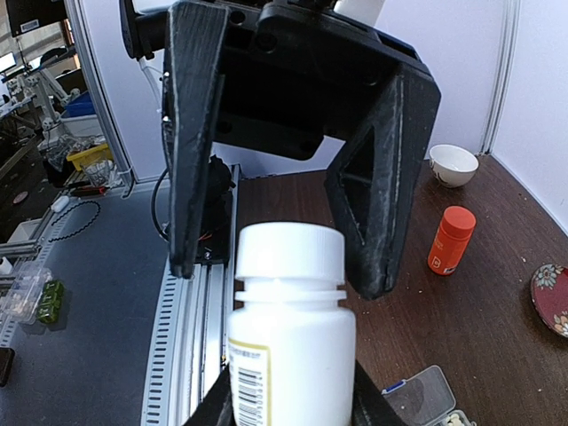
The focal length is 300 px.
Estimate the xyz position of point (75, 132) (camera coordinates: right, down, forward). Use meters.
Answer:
(-0.681, -0.251, 0.779)

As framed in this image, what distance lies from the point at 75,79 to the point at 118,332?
299.7 centimetres

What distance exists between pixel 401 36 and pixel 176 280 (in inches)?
26.93

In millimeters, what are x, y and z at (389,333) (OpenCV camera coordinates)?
(141, 171, 383)

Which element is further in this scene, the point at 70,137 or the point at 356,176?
the point at 70,137

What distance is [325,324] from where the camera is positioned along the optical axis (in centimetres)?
6.3

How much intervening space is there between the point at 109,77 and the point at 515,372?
3.067 feet

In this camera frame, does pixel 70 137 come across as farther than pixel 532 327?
Yes

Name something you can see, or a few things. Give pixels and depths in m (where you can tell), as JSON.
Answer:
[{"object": "white bottle", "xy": [291, 355], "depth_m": 0.059}, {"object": "brown desk", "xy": [426, 311], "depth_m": 0.401}, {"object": "clear pill box", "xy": [422, 390]}, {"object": "white bowl", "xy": [453, 164]}, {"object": "red patterned plate", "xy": [552, 297]}, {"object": "orange bottle", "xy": [451, 240], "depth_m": 0.397}]

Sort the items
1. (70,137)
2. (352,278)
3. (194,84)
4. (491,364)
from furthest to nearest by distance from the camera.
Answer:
(70,137), (491,364), (352,278), (194,84)

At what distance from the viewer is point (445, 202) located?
580 mm

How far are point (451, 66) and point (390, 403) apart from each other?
2.405 feet

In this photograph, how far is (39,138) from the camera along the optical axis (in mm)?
3030

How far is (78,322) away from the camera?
414 millimetres

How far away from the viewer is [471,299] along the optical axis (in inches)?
15.84

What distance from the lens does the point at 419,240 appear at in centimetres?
50.8

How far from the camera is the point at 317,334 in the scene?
6.1 centimetres

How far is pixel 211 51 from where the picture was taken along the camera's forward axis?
0.241 feet
